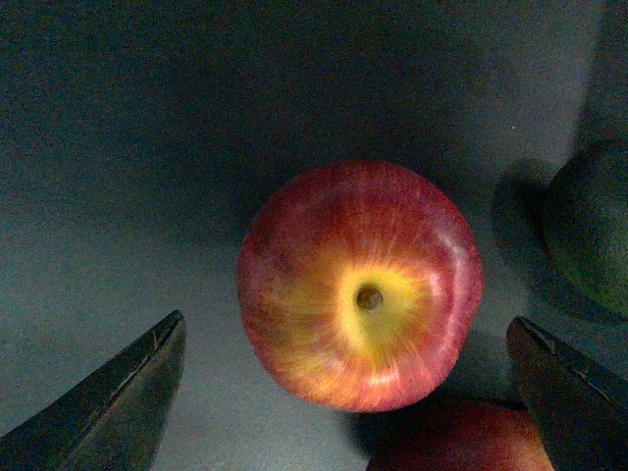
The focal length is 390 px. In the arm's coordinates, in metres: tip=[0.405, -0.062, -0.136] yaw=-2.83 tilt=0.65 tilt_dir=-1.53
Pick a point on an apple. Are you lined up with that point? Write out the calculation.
Apple: pixel (359, 284)
Spot straight below the gripper: (344, 327)
Offset right in the picture ~ 0.003 m
Offset up in the picture ~ 0.012 m
Picture right, in the arm's axes = (cos(yaw), sin(yaw)) = (cos(-2.83), sin(-2.83)) = (-0.952, -0.307)
Picture up, in the arm's axes = (-sin(yaw), cos(yaw)) = (0.307, -0.952)
Move = offset right * picture right + offset up * picture up = 0.003 * (-0.952, -0.307) + 0.012 * (0.307, -0.952) = (0.001, -0.012) m
Goal = tip + move = (0.405, -0.062) + (0.001, -0.012) = (0.406, -0.074) m
Length of the move = sqrt(0.001**2 + (-0.012)**2) = 0.012 m
Lined up (within 0.02 m)? 0.012 < 0.02, so yes
